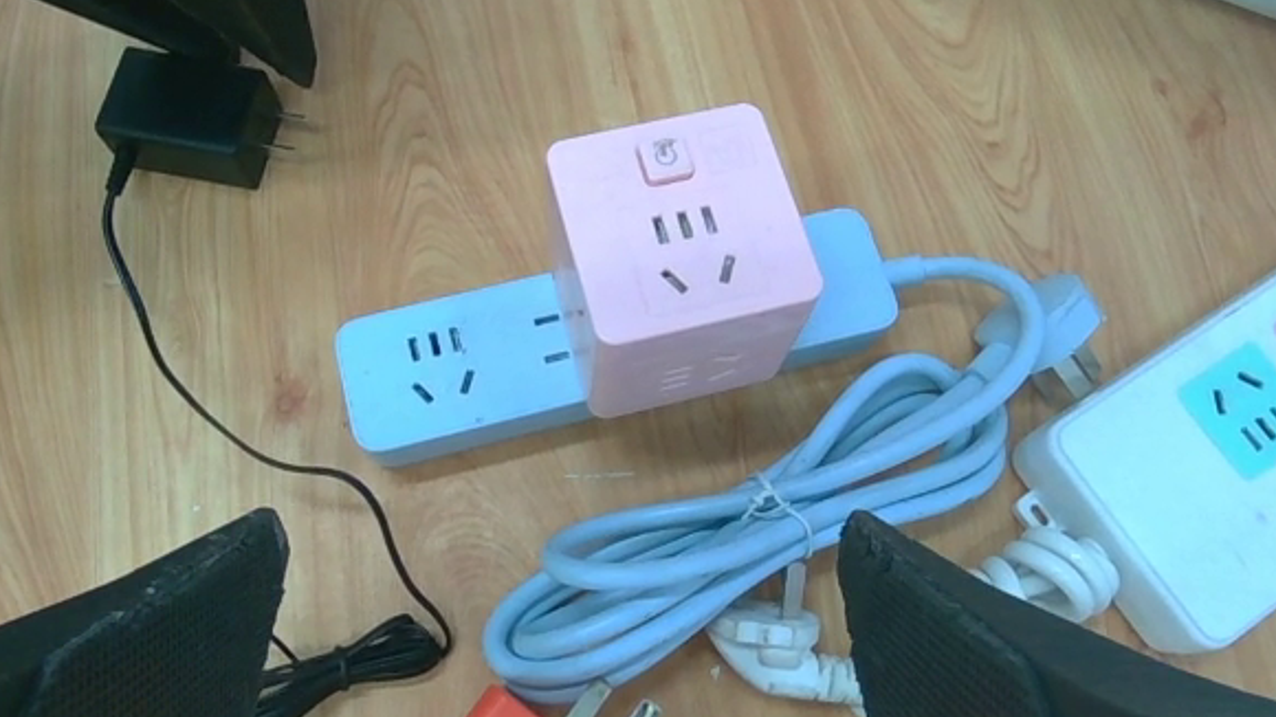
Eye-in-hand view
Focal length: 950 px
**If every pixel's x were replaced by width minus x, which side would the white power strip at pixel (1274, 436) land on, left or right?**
left

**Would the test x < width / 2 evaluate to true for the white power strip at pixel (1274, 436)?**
no

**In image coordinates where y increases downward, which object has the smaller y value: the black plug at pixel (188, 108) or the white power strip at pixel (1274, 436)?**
the black plug

